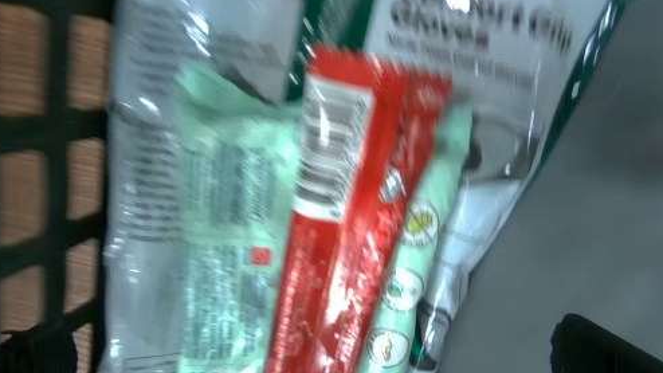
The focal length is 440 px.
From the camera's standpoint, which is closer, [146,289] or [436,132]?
[436,132]

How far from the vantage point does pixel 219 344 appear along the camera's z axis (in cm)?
12.9

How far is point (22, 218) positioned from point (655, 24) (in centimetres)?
18.0

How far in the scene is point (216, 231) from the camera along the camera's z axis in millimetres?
118

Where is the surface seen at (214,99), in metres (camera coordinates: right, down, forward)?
(-0.032, -0.023, 0.117)

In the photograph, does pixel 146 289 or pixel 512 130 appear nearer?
pixel 512 130

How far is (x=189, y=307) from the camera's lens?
0.125m

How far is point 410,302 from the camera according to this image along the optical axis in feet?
0.389

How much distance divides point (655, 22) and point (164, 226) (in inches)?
5.94

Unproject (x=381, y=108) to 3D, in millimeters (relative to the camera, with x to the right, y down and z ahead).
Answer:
(11, -18, 100)

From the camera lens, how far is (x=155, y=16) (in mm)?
121

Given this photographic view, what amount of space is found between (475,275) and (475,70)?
7.0 centimetres

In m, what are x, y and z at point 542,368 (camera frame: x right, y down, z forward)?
(0.039, 0.033, 0.080)

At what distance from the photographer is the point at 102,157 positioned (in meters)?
0.136

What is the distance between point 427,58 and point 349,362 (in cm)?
8.3

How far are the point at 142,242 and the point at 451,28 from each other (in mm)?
109

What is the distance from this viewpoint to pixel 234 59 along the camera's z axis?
12.0cm

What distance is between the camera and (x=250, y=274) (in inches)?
4.80

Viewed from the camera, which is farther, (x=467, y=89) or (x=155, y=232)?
(x=155, y=232)

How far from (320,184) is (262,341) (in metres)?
0.054

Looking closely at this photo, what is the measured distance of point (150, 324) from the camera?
0.140 meters
